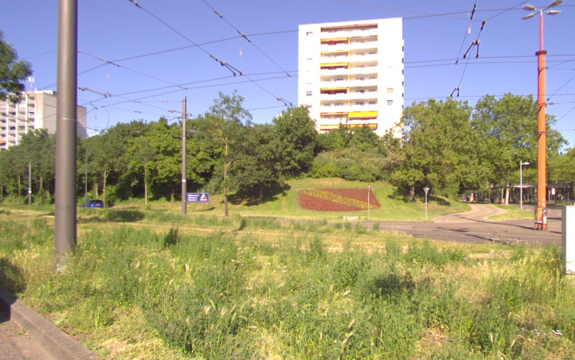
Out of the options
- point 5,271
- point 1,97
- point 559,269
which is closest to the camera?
point 559,269

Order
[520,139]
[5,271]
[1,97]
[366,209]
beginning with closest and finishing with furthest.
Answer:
[5,271] → [1,97] → [366,209] → [520,139]

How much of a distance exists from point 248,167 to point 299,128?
10.8 meters

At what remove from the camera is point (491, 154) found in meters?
69.1

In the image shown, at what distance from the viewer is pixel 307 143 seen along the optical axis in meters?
54.0

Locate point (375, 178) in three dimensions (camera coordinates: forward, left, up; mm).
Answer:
(52672, -11496, 138)

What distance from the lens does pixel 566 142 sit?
66.3 m

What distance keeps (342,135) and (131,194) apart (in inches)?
1337

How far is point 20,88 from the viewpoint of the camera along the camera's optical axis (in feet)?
54.3

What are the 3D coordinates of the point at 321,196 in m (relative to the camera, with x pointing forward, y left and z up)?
(47.94, -4.07, -1.92)

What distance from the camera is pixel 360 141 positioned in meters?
61.5

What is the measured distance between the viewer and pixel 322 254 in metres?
8.55

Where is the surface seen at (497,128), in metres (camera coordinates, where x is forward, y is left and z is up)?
(75.00, -39.73, 9.59)

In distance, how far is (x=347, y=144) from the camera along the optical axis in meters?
62.5

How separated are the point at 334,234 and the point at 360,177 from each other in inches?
1411

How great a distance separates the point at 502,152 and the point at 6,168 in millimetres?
74789

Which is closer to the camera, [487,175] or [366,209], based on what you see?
[366,209]

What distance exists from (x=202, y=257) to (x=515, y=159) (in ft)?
231

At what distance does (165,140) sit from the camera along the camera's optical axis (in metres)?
55.4

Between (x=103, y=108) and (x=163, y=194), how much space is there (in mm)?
38885

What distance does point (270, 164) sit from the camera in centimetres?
4623

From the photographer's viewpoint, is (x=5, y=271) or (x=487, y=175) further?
(x=487, y=175)

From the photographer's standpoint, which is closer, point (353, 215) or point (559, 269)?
point (559, 269)
